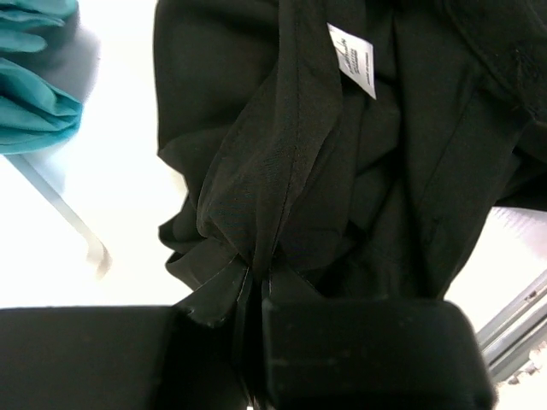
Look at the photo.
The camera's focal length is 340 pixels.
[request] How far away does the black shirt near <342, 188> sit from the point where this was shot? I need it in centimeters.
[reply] Approx. 15.8cm.
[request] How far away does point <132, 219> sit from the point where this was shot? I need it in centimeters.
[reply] Approx. 27.1cm.
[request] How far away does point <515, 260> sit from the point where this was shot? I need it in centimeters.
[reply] Approx. 23.5cm.
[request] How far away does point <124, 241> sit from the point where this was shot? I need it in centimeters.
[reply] Approx. 27.3cm.
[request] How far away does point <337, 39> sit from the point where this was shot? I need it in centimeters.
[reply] Approx. 15.7cm.
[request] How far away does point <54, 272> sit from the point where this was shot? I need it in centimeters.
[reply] Approx. 28.4cm.
